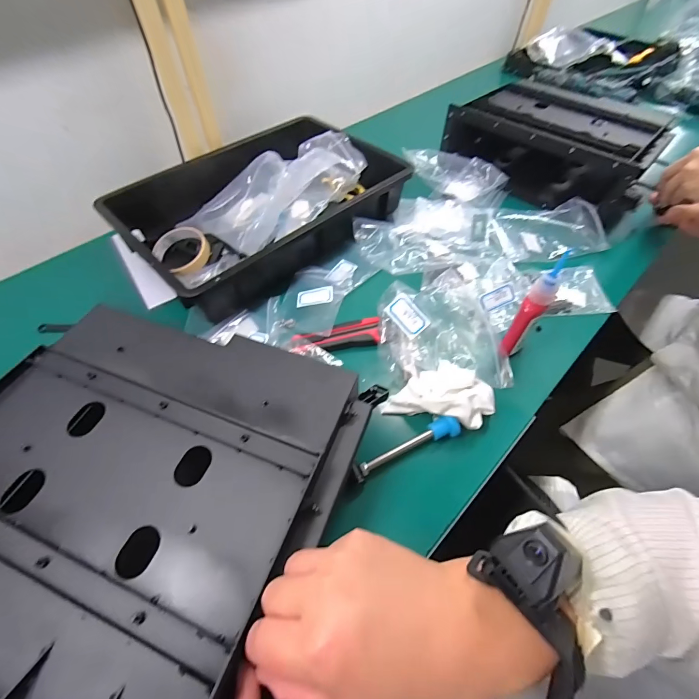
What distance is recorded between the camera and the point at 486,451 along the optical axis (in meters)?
0.389

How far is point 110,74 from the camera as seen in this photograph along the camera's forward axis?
49.4 centimetres

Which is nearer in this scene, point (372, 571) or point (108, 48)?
point (372, 571)

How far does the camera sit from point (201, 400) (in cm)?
32.2

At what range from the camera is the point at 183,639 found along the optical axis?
0.722 ft

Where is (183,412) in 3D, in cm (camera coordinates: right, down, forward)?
(-15.0, 5.7, 31.4)

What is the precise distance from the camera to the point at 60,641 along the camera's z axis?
0.742 ft

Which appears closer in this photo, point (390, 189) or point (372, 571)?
point (372, 571)

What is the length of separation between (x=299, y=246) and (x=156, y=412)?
0.329 meters

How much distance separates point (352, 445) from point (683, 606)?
24.0cm

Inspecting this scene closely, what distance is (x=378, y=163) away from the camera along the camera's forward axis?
2.057ft

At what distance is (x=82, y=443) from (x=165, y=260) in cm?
35.3

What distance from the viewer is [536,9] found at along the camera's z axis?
3.329 feet

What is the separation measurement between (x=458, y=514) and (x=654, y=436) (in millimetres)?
501

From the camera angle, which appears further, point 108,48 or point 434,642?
point 108,48

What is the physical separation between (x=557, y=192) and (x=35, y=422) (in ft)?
2.742

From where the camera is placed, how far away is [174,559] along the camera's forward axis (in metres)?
0.252

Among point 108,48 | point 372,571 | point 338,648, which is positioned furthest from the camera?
point 108,48

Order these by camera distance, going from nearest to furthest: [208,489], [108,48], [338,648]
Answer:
[338,648] → [208,489] → [108,48]

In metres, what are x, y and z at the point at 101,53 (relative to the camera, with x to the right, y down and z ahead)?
(-0.335, -0.401, 0.470)

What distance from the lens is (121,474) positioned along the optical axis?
0.922 feet

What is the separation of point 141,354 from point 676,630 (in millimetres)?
464

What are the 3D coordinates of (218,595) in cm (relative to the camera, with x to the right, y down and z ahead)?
(-9.0, 16.9, 23.8)
